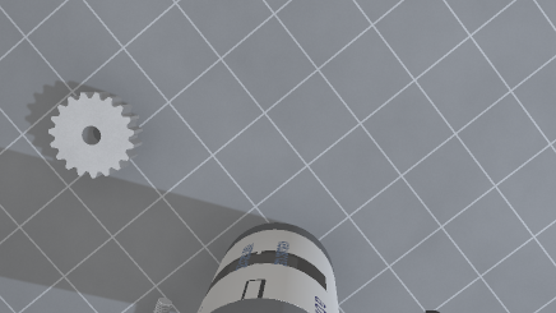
need distance the gear near (x=83, y=139) to pixel (x=40, y=7)
(A) 10.3cm
(B) 6.8cm
B
Along the viewing direction, how far away is the gear near (x=83, y=139)?
(A) 29.1cm
(B) 61.8cm
A
Find the depth of pixel (x=10, y=302).
(A) 13.5cm
(B) 20.8cm
(C) 49.1cm
(D) 31.9cm
D
From the camera's point of view, is pixel (x=202, y=175) more than 40cm away?
(A) Yes
(B) No
B
Depth estimate for pixel (x=513, y=96), please.
(A) 29.3cm
(B) 233.7cm
(C) 58.5cm
(D) 116.9cm
A
Work out how far pixel (x=399, y=166) is from the camera's viewpoint.
(A) 30.0cm
(B) 14.0cm
(C) 6.5cm
(D) 3.0cm
A
